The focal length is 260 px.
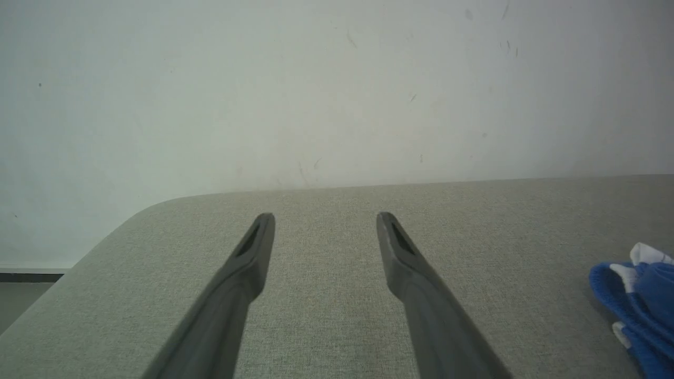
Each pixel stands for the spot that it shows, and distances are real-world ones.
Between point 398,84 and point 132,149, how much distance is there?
0.592 m

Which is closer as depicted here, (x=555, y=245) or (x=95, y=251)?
(x=555, y=245)

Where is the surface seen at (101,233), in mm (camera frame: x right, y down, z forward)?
(-652, 149, 698)

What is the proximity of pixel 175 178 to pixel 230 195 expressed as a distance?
0.237 m

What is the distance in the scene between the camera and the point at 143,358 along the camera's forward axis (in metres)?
0.204

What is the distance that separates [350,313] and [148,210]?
429mm

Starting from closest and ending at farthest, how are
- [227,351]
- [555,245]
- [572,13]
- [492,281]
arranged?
[227,351] < [492,281] < [555,245] < [572,13]

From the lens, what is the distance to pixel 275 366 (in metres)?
0.189

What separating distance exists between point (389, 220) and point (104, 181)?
2.553ft

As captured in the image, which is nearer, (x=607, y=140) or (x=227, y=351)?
(x=227, y=351)

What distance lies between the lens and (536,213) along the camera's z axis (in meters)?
0.318

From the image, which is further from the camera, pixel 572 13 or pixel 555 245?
pixel 572 13

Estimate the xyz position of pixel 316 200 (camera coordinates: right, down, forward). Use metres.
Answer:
(-0.030, 0.030, 0.406)

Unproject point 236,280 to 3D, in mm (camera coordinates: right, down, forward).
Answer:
(-29, 29, 76)

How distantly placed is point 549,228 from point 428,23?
0.371m

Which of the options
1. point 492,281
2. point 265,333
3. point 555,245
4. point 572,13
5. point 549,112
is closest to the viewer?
point 265,333

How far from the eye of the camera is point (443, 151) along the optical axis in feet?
1.857

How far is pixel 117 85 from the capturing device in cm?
50.0

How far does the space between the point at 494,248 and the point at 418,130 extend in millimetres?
325

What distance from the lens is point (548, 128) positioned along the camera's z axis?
0.536 m

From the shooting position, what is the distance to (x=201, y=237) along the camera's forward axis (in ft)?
1.126

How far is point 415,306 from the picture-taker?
6.9cm

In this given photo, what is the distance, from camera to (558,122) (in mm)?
530
